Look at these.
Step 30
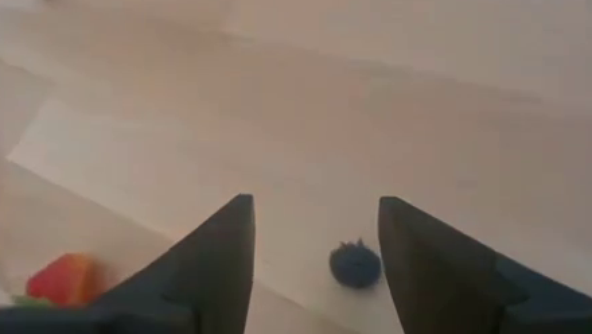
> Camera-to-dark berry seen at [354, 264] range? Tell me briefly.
Looks like 0.139 metres.
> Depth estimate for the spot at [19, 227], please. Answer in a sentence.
Its depth is about 0.188 metres.
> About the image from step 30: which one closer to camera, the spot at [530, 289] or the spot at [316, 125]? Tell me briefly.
The spot at [530, 289].
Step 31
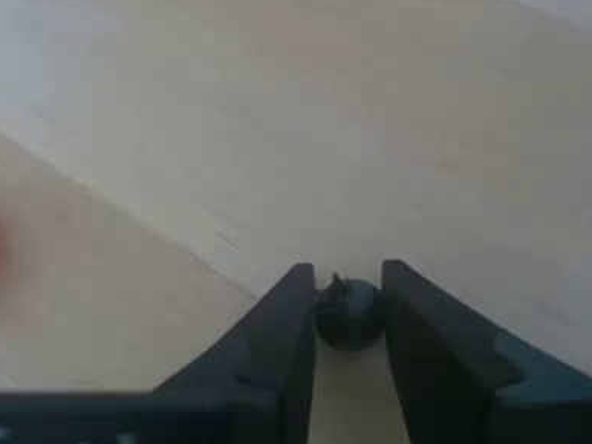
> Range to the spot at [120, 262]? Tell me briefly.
0.114 metres.
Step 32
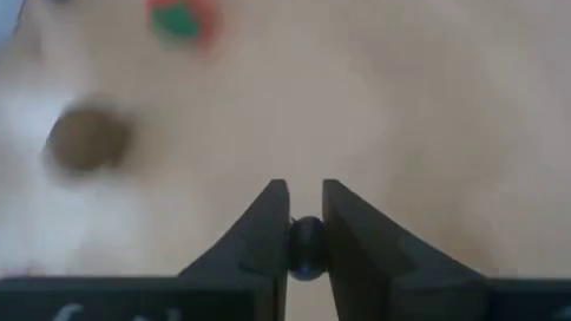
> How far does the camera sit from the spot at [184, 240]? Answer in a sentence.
I'd say 0.265 metres.
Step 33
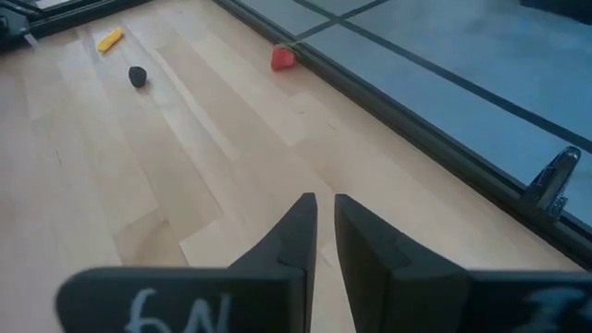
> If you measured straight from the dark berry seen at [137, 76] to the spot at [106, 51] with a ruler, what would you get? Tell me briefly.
Close to 0.133 metres.
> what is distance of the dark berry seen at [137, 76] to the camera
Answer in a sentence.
It's roughly 0.414 metres from the lens.
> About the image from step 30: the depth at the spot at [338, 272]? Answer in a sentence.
That's 0.139 metres.
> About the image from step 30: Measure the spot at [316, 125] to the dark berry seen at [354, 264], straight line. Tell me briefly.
Close to 0.053 metres.
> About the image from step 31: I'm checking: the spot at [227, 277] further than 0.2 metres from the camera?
No.
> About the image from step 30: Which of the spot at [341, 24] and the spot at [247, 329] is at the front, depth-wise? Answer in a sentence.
I'd say the spot at [247, 329].
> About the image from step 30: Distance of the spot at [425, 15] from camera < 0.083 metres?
No.
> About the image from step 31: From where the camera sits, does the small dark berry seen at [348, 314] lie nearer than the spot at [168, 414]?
No.
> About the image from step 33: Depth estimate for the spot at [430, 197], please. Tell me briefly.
0.270 metres, roughly.
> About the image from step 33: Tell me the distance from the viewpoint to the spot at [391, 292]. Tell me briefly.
Estimated at 0.063 metres.
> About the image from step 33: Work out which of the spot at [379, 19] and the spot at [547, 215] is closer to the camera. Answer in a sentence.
Pretty sure it's the spot at [547, 215].
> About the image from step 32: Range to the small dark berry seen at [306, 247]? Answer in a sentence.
The depth is 0.094 metres.
